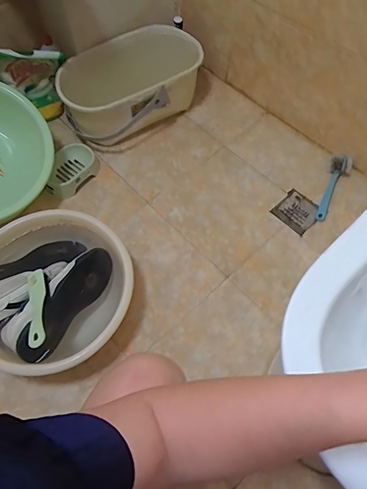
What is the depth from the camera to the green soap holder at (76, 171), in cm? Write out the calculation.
Opposite edges: (47, 190), (92, 150)
True size across the line of sight ≈ 16.7 cm
Size in the image = √((92 − 47)² + (190 − 150)²) = 60 px
Focal length ≈ 380 px
Distance = focal length × true size ÷ size in the image = 380 × 16.7 ÷ 60 = 105.8 cm
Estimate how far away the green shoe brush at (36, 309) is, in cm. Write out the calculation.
Opposite edges: (37, 270), (37, 348)
True size across the line of sight ≈ 14.5 cm
Size in the image = 348 − 270 = 78 px
Distance = focal length × true size ÷ size in the image = 380 × 14.5 ÷ 78 = 70.6 cm
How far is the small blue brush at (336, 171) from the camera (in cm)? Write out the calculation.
Opposite edges: (342, 154), (323, 221)
True size across the line of sight ≈ 18.4 cm
Size in the image = √((342 − 323)² + (221 − 154)²) = 70 px
Distance = focal length × true size ÷ size in the image = 380 × 18.4 ÷ 70 = 99.9 cm
